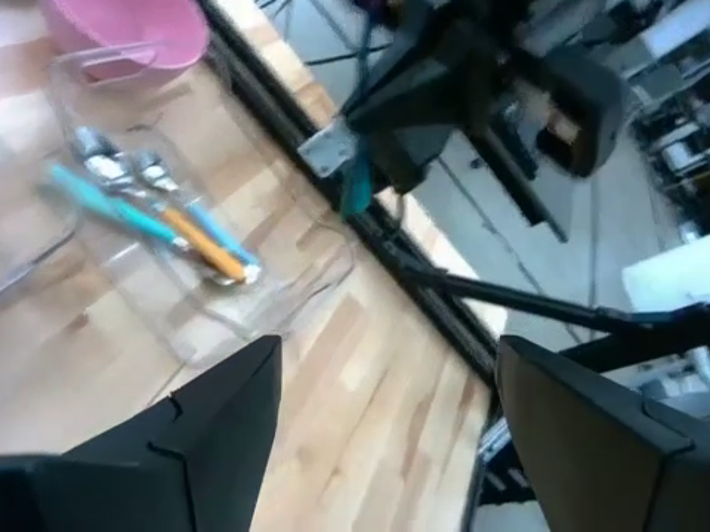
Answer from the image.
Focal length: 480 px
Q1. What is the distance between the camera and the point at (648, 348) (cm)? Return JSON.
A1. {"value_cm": 57.3}

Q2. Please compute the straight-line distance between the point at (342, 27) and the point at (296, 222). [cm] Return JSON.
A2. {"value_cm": 249.8}

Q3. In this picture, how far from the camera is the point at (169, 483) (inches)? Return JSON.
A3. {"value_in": 2.1}

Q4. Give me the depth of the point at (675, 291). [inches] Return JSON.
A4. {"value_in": 153.4}

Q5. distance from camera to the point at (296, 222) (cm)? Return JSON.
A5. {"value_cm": 57.1}

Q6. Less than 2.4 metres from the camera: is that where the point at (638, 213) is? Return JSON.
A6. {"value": false}

